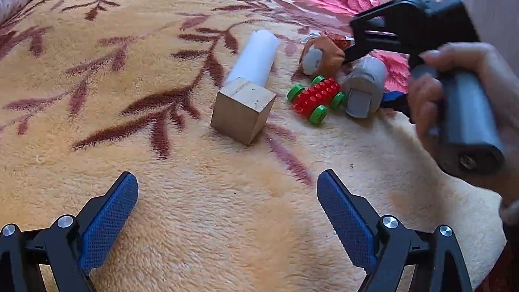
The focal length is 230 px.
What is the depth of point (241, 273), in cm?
8.9
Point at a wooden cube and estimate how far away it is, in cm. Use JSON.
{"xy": [244, 115], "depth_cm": 16.2}
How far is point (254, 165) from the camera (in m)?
0.149
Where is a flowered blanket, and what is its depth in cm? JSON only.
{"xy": [189, 243], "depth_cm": 9.8}
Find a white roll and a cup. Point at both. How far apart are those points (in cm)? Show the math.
White roll: pixel (257, 59), depth: about 22.9 cm
Cup: pixel (365, 87), depth: about 21.0 cm
Gap in the image plane: about 11.6 cm
Depth gap = 22.9 - 21.0 = 1.9 cm
Distance = sqrt(gap in the image plane^2 + depth gap^2) = sqrt(11.6^2 + 1.9^2) = 11.8 cm
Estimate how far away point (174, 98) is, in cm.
19.3
